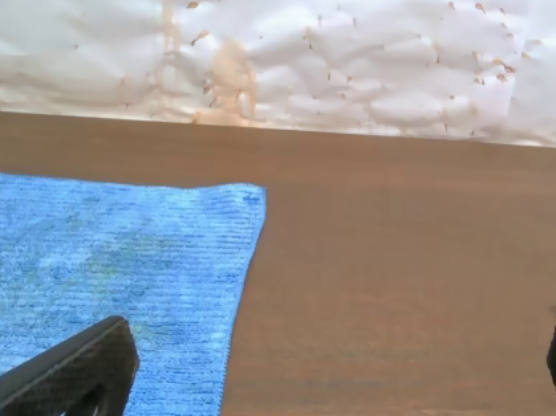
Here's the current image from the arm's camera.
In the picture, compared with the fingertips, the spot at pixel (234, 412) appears lower.
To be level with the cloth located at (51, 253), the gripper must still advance 21cm.
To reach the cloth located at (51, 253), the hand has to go left.
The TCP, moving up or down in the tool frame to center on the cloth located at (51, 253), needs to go 14cm down.
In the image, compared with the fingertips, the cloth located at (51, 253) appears higher.
